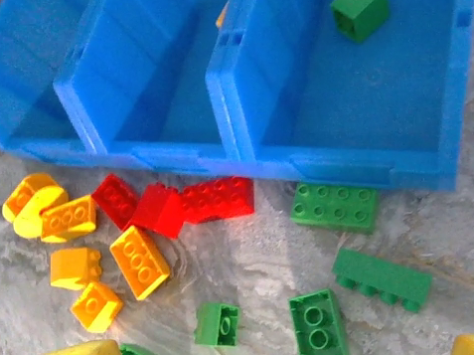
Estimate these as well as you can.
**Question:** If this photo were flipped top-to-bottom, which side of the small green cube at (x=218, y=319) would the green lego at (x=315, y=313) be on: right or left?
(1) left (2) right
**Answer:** (2)

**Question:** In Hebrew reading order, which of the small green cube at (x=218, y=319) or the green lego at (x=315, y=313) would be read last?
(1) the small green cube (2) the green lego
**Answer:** (1)

